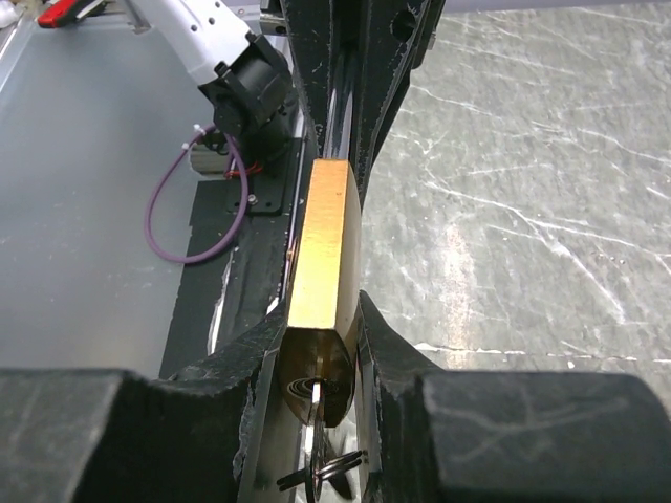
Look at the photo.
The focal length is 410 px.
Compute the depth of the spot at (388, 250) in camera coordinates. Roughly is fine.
18 inches

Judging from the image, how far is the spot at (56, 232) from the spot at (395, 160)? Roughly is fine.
17 inches

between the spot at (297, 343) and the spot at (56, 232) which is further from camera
the spot at (56, 232)

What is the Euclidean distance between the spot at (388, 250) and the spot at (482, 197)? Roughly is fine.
5 inches

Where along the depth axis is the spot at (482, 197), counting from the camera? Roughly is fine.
19 inches

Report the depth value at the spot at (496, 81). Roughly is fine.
22 inches

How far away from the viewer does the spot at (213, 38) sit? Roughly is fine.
15 inches

